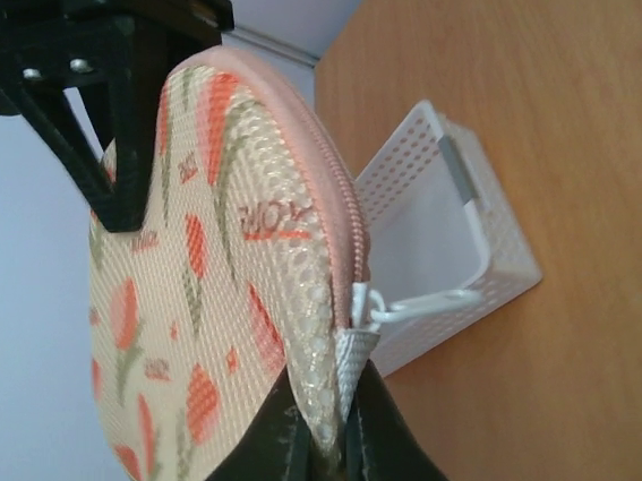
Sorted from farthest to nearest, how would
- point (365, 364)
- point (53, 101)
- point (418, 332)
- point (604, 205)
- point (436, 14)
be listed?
1. point (436, 14)
2. point (418, 332)
3. point (604, 205)
4. point (53, 101)
5. point (365, 364)

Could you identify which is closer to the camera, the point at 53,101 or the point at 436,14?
the point at 53,101

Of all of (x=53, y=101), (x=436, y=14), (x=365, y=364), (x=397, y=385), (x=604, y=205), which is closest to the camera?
(x=365, y=364)

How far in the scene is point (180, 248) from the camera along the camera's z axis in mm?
152

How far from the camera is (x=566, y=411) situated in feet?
1.160

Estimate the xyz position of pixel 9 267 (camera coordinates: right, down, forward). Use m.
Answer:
(-0.412, 0.036, 0.587)

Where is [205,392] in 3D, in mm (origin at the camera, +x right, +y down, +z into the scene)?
(-36, 47, 140)

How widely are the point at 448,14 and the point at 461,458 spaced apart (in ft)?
1.754

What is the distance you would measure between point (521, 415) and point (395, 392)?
0.179m

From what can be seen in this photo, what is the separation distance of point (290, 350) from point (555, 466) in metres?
0.376

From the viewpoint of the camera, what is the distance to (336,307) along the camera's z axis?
0.078m

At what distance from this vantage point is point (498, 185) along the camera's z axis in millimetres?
442

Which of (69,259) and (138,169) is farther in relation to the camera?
(69,259)

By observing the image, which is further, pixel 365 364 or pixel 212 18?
pixel 212 18

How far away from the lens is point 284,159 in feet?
0.303

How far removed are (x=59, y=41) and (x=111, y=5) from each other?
0.033 m

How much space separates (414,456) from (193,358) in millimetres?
107

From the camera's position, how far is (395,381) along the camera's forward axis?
1.794 ft

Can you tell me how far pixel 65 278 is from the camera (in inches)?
24.03

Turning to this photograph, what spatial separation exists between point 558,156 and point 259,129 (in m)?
0.377

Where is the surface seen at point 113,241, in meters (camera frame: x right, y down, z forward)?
(-0.091, 0.000, 0.196)

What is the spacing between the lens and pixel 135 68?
0.150 metres

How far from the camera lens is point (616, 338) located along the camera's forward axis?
32.9cm
